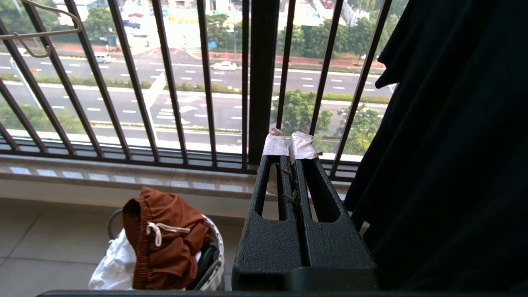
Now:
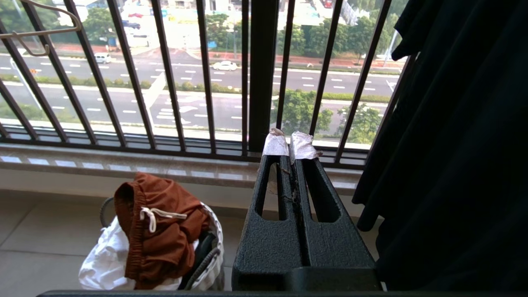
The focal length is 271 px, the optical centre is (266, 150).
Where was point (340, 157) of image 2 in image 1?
[337, 169]
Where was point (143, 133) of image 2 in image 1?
[147, 145]
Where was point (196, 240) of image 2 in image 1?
[199, 252]
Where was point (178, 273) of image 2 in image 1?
[182, 284]
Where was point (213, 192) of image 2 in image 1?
[214, 203]
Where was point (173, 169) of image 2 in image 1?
[175, 181]
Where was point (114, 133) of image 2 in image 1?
[119, 145]
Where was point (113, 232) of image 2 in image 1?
[120, 245]
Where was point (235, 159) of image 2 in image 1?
[235, 171]
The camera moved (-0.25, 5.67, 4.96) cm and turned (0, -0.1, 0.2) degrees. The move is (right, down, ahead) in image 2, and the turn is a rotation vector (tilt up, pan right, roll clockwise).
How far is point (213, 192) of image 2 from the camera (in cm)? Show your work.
Same point in image 1: (214, 203)
Lens distortion: small
With the camera's turn undone = (214, 203) rotated by (0, 0.1, -0.2) degrees = (215, 203)
Parallax in y = 203 - 192 = 11 px
Pixels from centre = 203 - 150 = 53 px
Depth = (focal length * move down - pixels from centre * move ahead) / parallax = (271 * 5.67 - 53 * 4.96) / 11 = (1536.57 - 262.88) / 11 = 1273.69 / 11 = 115.8 cm
